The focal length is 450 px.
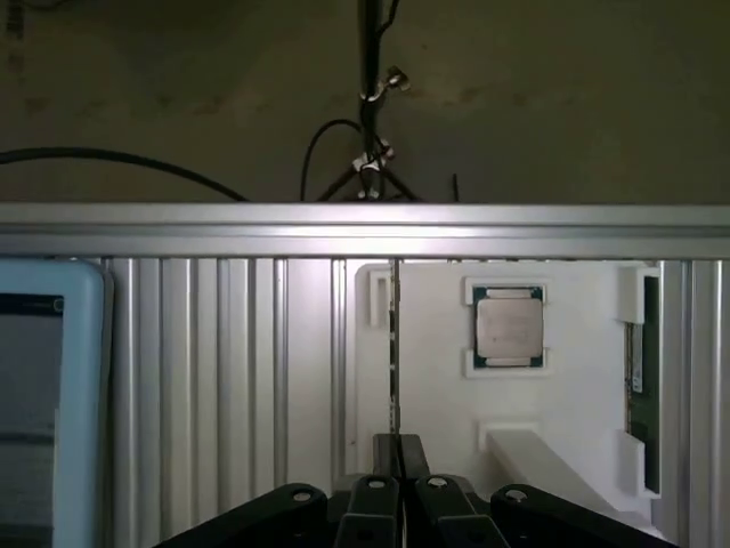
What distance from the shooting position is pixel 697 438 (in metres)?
0.308

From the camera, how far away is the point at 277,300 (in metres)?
0.310

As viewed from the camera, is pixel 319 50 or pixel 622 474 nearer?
pixel 622 474

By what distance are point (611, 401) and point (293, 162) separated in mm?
1019

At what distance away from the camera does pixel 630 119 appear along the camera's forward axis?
46.62 inches

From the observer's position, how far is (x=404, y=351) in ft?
0.986

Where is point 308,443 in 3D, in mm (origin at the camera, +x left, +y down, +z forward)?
(38, 113, 308)

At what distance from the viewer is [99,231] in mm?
310

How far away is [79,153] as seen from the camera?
360 mm

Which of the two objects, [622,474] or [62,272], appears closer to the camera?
[62,272]

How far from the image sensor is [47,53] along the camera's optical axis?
118.6 cm

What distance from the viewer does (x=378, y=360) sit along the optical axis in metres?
0.302

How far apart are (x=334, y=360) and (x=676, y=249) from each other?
0.248m

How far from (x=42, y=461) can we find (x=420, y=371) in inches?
9.49

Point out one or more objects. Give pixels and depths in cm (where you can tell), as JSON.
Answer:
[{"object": "bright metal rail", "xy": [365, 227], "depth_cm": 31.0}, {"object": "white tray", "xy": [445, 388], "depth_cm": 29.9}, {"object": "square processor chip", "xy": [509, 327], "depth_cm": 28.7}, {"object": "ram", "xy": [639, 377], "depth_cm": 28.6}, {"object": "ribbed metal counter", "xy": [227, 365], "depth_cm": 30.9}, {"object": "thin dark strip", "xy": [395, 343]}]

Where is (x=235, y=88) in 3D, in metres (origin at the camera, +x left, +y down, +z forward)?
(0.341, -0.506, 1.183)

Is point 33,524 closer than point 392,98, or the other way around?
point 33,524

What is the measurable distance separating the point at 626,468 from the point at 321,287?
0.234 meters
